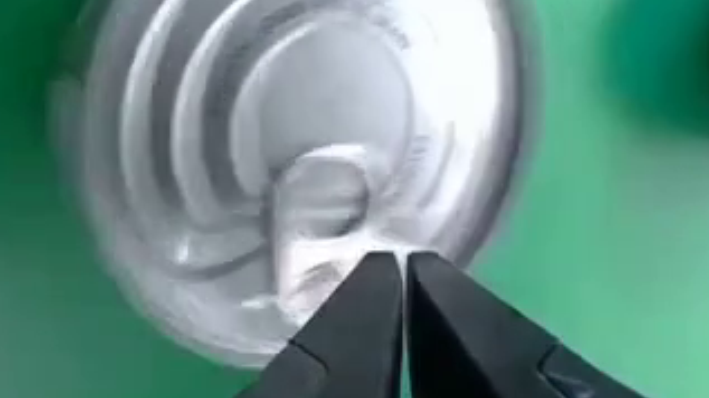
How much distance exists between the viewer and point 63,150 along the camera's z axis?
0.13 m

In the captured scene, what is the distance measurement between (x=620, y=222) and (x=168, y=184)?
14.8 cm

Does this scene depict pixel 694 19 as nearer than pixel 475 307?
No

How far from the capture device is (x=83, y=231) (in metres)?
0.14

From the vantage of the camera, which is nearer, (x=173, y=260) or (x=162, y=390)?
(x=173, y=260)

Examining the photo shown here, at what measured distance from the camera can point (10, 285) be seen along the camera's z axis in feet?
0.44

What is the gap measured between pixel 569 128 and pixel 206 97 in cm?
11.2

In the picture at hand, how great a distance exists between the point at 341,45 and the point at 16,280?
2.97 inches

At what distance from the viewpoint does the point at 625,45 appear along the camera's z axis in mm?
203

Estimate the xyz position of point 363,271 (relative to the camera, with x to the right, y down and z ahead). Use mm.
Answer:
(1, 10, 98)

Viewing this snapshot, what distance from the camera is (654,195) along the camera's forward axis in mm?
228

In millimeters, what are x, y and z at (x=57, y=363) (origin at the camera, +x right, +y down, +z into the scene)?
(-59, 33, 144)

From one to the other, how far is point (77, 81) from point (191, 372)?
0.07 metres

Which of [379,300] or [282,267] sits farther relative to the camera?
[282,267]

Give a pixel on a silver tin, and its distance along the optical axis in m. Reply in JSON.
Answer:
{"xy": [300, 171], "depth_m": 0.134}

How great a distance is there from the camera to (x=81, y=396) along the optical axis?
14.9cm

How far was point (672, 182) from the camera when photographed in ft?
0.76

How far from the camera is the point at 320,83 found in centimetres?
13.4
